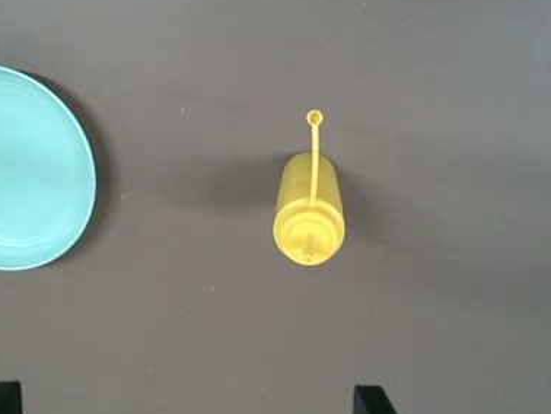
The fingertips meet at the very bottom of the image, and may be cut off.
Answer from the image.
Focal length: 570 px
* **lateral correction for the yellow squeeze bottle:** Right by 6.3cm.
